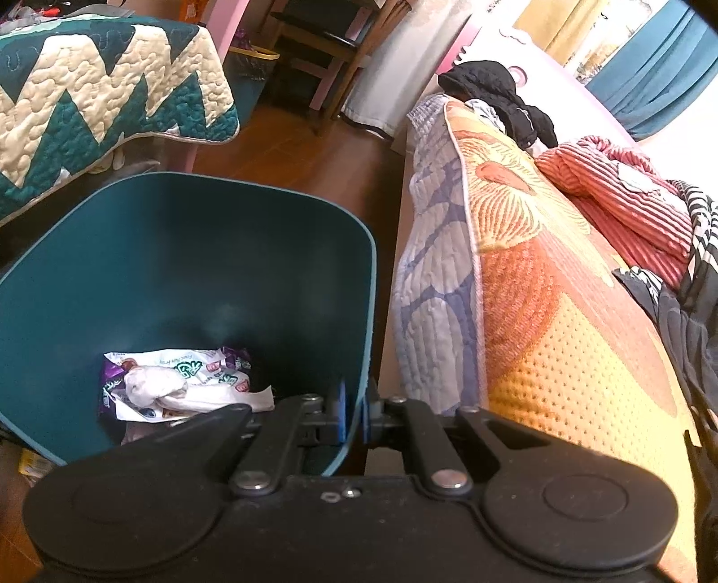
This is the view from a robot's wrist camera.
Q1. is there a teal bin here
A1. Yes

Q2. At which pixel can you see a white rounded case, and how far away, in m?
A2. I don't see a white rounded case.

